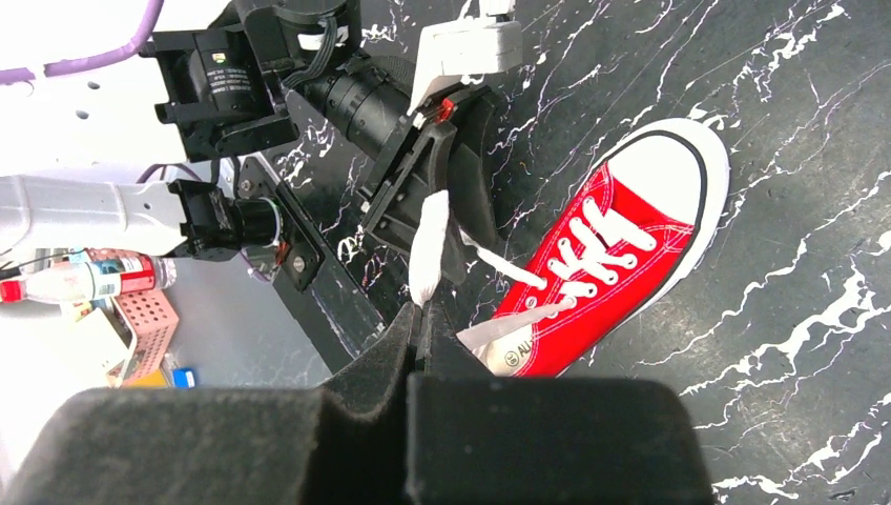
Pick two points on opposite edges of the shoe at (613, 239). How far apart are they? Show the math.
True span ≈ 16.5 cm
Endpoints: (515, 314), (727, 154)
Span in pixels = sqrt((727 - 515)^2 + (314 - 154)^2) = 266 px
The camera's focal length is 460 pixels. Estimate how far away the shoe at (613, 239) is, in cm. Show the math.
Depth = focal length * true span / span in pixels = 460 * 16.5 / 266 = 28.5 cm
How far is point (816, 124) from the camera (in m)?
0.264
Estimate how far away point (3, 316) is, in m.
0.996
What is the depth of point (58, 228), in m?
0.376
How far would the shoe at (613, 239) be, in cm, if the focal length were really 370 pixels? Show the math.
Depth = focal length * true span / span in pixels = 370 * 16.5 / 266 = 23.0 cm
